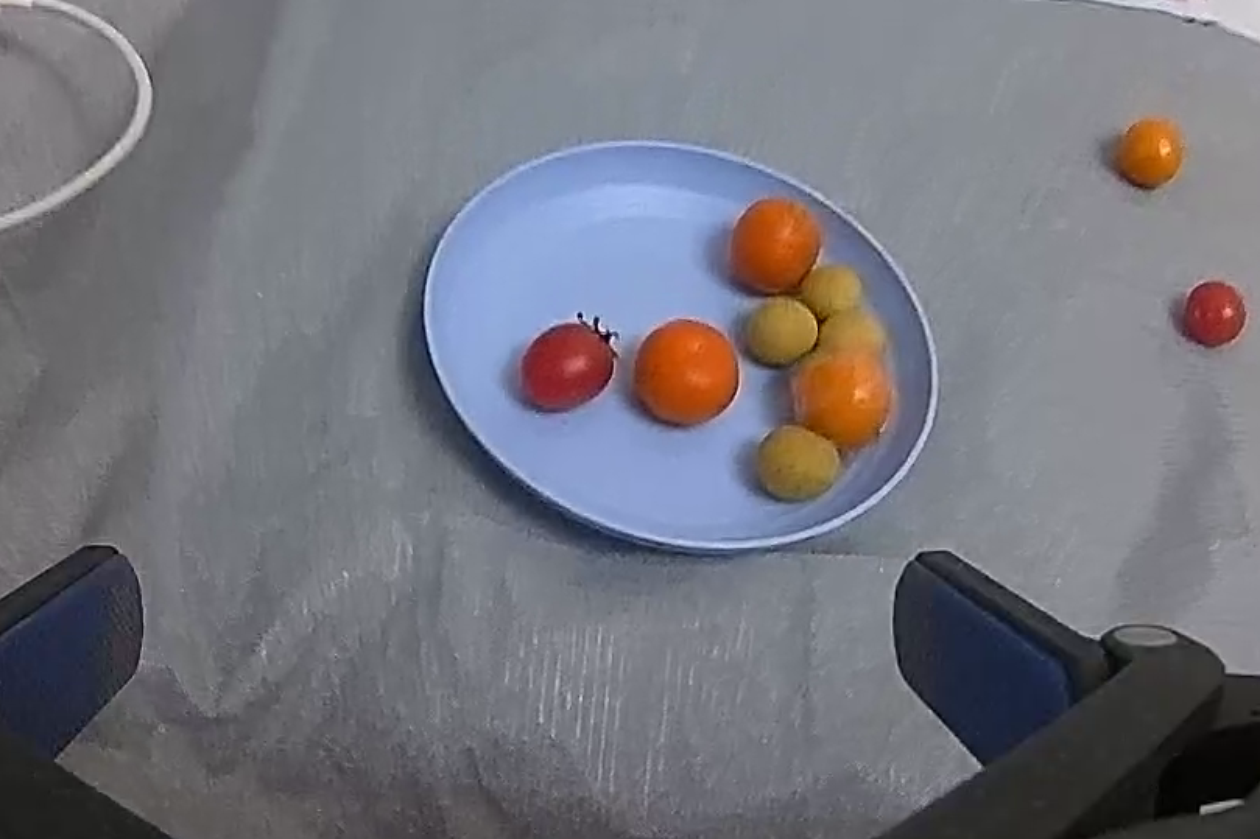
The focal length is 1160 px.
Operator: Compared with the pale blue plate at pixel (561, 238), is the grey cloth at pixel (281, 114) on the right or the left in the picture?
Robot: Left.
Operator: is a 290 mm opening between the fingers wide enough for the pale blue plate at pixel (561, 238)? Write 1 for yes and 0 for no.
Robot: 1
